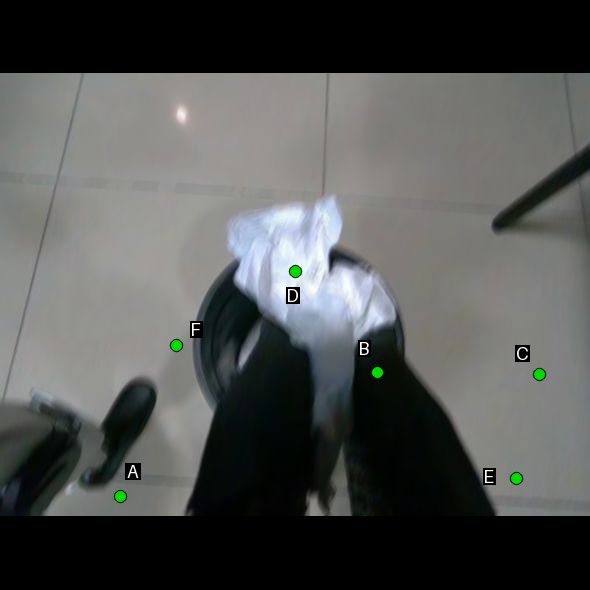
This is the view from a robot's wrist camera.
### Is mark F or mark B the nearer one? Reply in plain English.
Pretty sure it's mark B.

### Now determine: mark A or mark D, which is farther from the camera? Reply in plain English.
Mark A lies farther out.

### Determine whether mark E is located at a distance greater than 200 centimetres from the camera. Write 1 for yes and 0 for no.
0

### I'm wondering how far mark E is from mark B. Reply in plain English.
About 73.7 centimetres.

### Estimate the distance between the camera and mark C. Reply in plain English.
67.0 centimetres from the camera.

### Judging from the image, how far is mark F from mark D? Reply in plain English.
approx 63.3 centimetres

